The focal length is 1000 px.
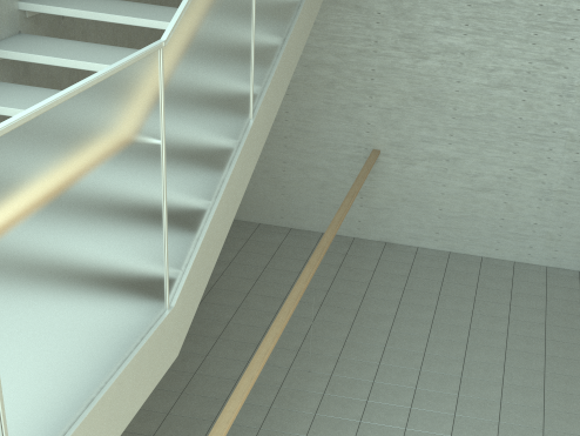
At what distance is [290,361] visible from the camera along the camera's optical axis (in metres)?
7.81

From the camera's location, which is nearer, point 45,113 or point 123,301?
point 45,113

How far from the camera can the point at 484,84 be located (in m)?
9.91

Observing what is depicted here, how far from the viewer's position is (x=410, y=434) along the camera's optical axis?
6840 mm

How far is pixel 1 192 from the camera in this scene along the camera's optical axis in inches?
113

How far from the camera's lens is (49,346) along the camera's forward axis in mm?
3222

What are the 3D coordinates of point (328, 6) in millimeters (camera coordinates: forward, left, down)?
(10045, -359, -1750)

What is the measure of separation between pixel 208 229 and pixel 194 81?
0.66 meters

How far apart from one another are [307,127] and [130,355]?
6.59m

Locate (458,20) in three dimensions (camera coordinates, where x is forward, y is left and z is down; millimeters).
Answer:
(9825, -1492, -1630)

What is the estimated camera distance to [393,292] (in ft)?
30.5

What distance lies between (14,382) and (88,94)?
3.11ft

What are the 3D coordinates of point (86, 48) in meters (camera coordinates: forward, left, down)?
(6.33, 1.12, -0.86)

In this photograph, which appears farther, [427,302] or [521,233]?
[521,233]

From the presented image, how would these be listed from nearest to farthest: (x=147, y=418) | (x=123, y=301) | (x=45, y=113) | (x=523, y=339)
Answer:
(x=45, y=113)
(x=123, y=301)
(x=147, y=418)
(x=523, y=339)

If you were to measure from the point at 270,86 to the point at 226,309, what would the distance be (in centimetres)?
311

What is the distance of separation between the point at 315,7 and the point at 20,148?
415 centimetres

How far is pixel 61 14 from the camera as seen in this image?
649 cm

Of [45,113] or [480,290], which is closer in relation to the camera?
[45,113]

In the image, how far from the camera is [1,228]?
2.89m

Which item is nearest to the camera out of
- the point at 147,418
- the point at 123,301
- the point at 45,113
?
the point at 45,113

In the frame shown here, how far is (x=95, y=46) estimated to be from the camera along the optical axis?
6415 millimetres

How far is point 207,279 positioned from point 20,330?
1.96m
